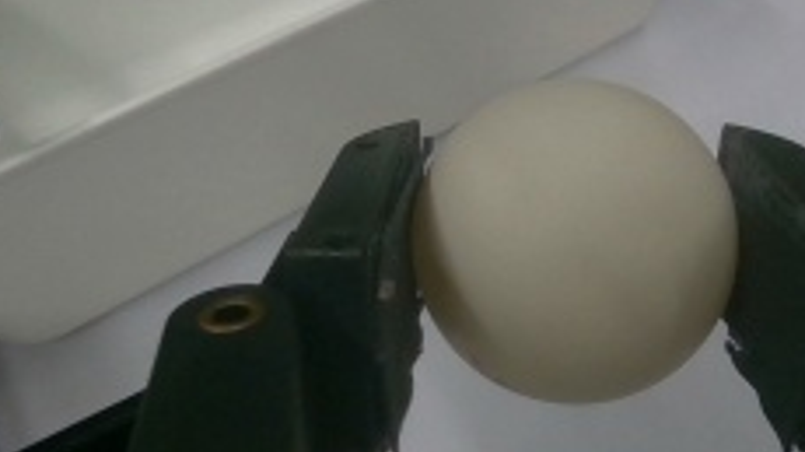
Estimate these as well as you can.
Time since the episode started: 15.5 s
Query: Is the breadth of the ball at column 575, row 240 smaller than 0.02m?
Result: no
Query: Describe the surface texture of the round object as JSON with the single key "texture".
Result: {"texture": "smooth and plain"}
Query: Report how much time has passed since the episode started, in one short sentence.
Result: 15.5 s have passed since the episode started.
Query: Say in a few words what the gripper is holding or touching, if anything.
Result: A round, off-white object
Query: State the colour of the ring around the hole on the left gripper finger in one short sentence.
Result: The ring is a brassy gold colour.
